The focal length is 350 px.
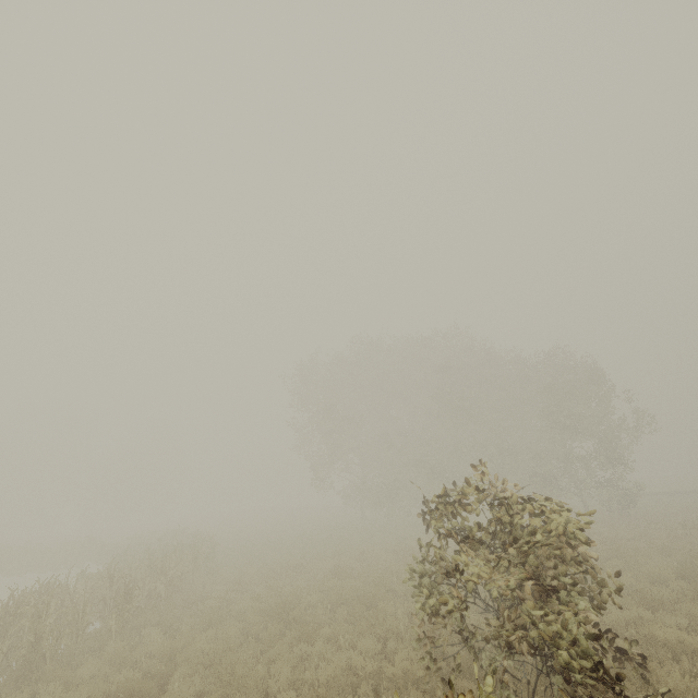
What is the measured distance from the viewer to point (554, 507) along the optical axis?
5.50 meters

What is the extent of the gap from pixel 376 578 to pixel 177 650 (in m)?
6.61

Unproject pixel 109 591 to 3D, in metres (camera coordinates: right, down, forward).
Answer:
(-8.01, 8.12, 11.68)

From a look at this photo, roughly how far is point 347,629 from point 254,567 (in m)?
9.14

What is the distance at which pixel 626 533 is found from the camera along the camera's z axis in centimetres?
1669

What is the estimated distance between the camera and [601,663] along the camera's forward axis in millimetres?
3961

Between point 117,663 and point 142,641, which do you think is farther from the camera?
point 142,641

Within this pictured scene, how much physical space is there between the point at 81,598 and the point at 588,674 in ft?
46.2

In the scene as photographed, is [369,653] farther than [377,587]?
No

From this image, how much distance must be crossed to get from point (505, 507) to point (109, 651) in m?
10.1

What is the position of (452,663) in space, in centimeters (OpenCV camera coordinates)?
(212, 647, 718)

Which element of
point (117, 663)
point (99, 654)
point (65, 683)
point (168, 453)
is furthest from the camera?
point (168, 453)

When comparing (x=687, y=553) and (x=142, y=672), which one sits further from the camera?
(x=687, y=553)

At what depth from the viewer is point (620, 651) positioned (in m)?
5.23

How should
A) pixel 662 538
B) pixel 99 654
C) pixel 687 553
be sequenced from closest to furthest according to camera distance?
pixel 99 654, pixel 687 553, pixel 662 538

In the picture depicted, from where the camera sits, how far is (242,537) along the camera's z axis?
91.4 feet

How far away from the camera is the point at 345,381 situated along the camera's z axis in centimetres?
3281

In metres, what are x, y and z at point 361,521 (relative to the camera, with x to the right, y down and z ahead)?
(1.11, 15.33, 30.95)

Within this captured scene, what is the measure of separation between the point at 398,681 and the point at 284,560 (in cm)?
1393
